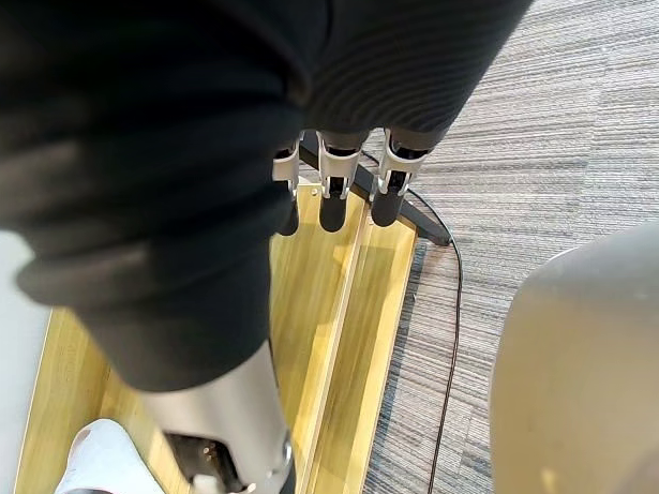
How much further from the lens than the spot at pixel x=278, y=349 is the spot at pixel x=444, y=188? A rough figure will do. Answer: 17 cm
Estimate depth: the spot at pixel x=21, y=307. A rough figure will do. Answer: 35 cm
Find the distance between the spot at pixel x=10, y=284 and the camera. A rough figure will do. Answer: 34 cm
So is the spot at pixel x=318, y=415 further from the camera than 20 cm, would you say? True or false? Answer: true
